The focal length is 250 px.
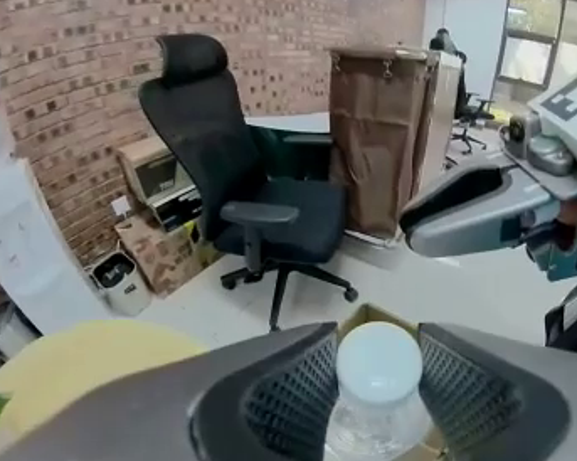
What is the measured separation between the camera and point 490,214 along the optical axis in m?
0.103

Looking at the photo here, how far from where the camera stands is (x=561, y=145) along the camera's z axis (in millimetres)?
83

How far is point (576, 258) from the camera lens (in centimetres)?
9.8

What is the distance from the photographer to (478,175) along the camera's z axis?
0.428 ft

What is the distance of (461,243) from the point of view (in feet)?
0.380
